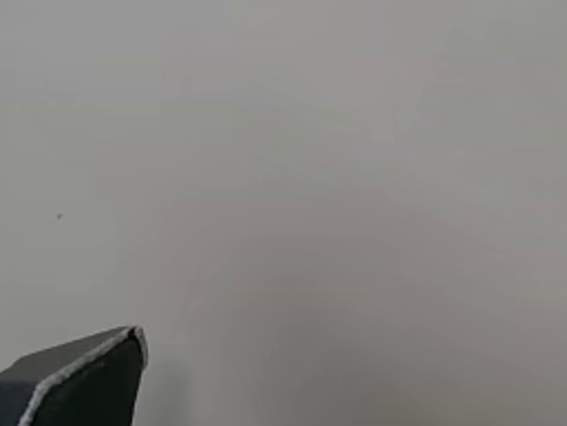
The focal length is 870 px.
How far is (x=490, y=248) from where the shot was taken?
0.12 m

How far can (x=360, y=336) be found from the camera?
0.12 meters

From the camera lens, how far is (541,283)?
0.12m

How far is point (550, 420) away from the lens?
105mm

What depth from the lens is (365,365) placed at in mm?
118

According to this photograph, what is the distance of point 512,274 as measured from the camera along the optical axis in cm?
11.9

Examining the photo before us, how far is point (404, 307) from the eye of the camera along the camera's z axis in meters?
0.12

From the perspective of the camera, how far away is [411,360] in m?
0.12

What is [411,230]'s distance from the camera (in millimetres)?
129
